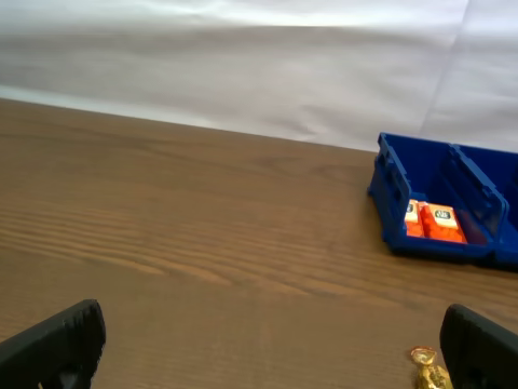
Is the tray located at x=489, y=205 leftward or rightward of the gripper?
right
Which side of the fingers is the gold candy located at x=427, y=369 on, and how far over? Measure in centimeters. No need to be exact.
11 right
Please report the up or down distance, in the wrist camera image, between the gripper's pointing line and the gold candy located at x=427, y=369. Measure in centimeters. No need to be exact.
16 down
how far away is the tray located at x=489, y=205 from the camera in this shot
Measure in centimeters. No need to be exact. Number only.
36
